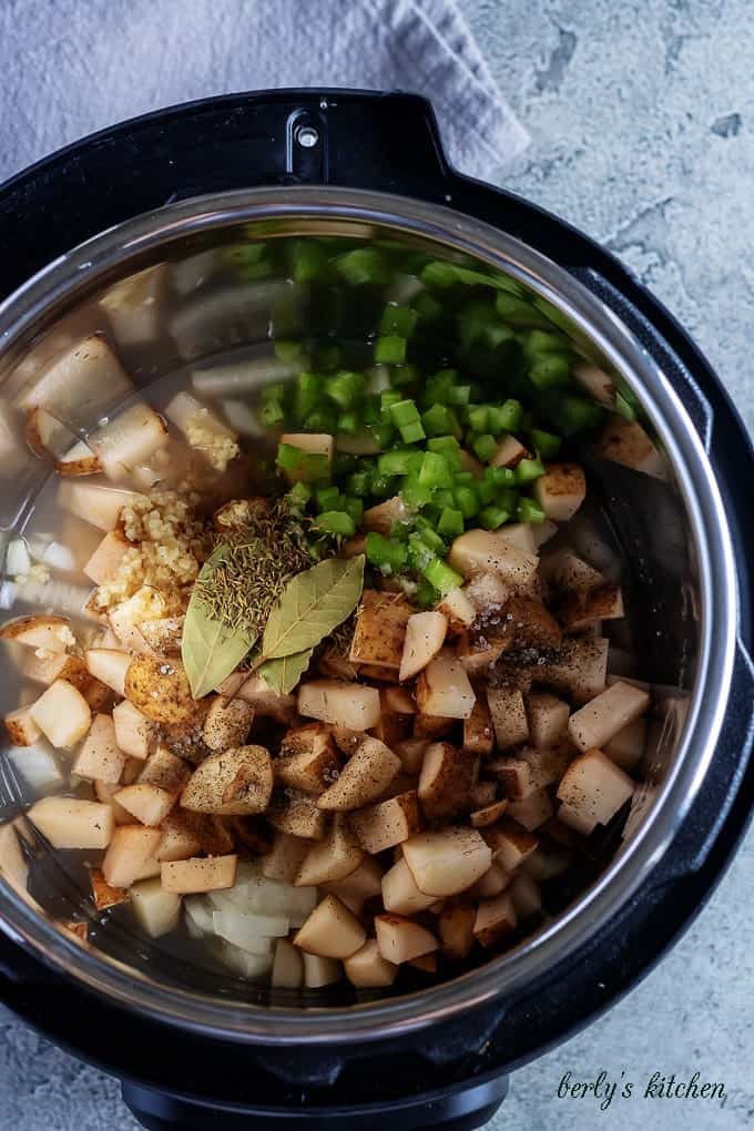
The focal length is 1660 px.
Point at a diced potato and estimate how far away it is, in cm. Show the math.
Position in the image: (231, 783)
Opposite edges: (181, 801), (272, 768)
Apparent size = √((272 - 181)² + (801 - 768)²) = 97 px
Actual size ≈ 2.7 cm
Depth = focal length · actual size / apparent size = 1660 · 2.7 / 97 = 46.2 cm
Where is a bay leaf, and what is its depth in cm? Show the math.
Position in the image: (211, 639)
Opposite edges: (207, 693), (218, 547)
Apparent size = √((218 - 207)² + (693 - 547)²) = 146 px
Actual size ≈ 4.2 cm
Depth = focal length · actual size / apparent size = 1660 · 4.2 / 146 = 47.8 cm
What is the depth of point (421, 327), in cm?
48.5
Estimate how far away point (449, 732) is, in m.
0.470
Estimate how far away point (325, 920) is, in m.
0.460
